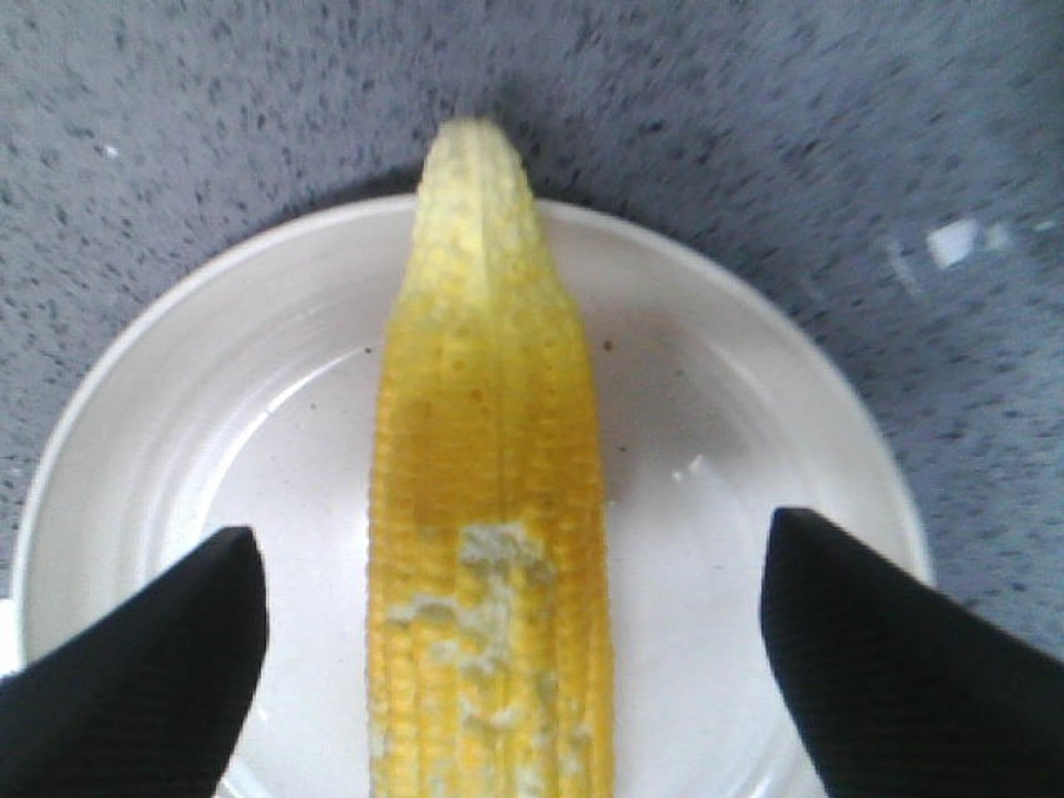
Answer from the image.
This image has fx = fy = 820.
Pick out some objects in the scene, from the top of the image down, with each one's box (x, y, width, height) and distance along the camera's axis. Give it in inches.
1. yellow corn cob: [367, 120, 246, 678]; 5.9 in
2. white plate: [15, 196, 914, 602]; 7.4 in

